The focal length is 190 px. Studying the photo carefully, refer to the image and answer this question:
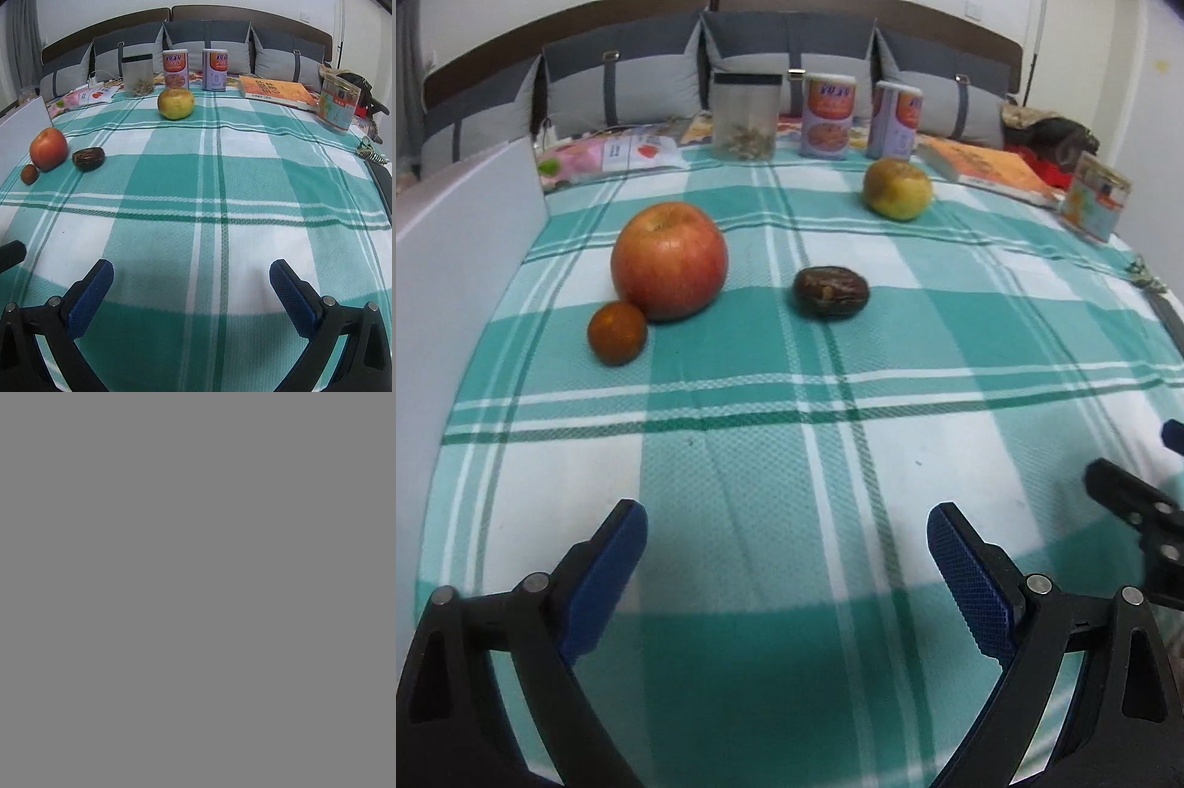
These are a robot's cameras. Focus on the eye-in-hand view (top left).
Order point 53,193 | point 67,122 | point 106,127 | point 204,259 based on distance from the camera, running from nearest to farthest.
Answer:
point 204,259 < point 53,193 < point 106,127 < point 67,122

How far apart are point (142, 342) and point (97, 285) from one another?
5.2 cm

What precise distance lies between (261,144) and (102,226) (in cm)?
22.1

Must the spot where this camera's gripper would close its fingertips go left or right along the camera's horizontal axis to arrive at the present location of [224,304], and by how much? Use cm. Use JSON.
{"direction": "right", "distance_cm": 2.2}

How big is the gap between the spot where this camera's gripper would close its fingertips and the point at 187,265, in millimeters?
8

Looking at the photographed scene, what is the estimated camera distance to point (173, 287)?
11.8 cm

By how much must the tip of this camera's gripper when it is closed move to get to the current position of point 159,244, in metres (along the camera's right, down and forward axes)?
(-0.027, -0.006, 0.016)

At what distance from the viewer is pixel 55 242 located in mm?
138

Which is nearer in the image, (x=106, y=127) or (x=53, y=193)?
(x=53, y=193)

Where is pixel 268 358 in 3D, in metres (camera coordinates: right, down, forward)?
(0.049, 0.105, 0.079)

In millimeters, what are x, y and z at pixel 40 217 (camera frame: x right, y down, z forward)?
(-180, 21, 158)

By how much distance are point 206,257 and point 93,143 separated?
250 mm

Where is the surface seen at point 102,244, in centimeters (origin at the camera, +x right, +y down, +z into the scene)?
(-8.0, 4.1, 14.0)

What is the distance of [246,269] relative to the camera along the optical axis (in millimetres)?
126

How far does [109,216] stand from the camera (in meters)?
0.161

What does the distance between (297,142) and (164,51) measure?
371 millimetres

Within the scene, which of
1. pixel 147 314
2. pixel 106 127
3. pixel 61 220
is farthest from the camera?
pixel 106 127

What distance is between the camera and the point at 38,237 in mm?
140

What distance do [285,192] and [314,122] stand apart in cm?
28.0

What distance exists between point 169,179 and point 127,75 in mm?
390

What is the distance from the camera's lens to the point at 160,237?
0.147m

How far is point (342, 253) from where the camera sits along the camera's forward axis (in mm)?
127

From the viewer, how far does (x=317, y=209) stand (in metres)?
0.164

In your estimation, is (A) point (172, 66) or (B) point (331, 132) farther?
(A) point (172, 66)

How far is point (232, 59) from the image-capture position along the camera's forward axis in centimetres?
95.2

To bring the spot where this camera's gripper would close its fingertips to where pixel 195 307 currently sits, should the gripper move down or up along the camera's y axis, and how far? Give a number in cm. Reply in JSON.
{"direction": "down", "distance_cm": 3.0}

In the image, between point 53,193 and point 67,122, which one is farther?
point 67,122
